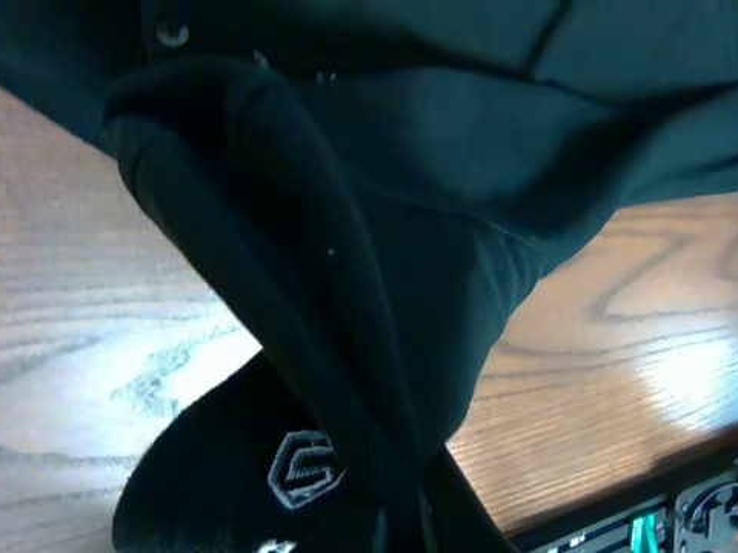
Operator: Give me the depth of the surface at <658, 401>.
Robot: about 39.8 cm
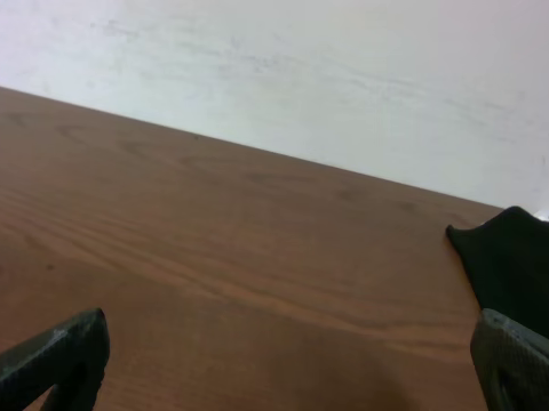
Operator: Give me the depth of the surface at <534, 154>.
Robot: about 53.4 cm
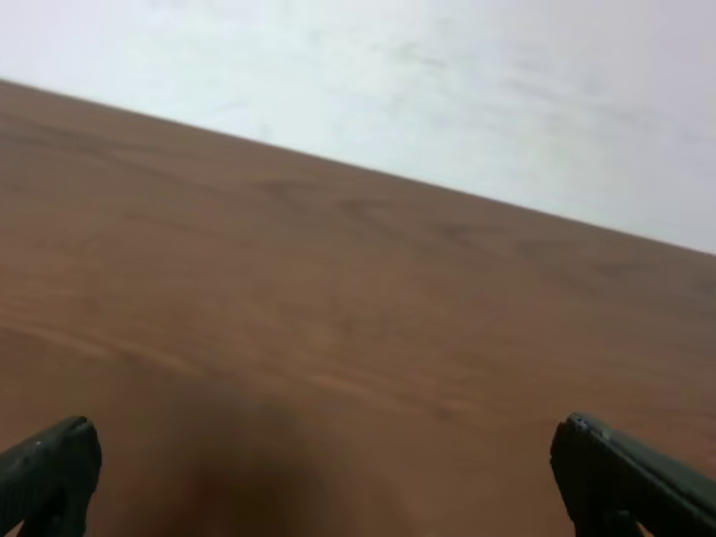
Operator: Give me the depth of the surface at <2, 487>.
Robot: about 6.4 cm
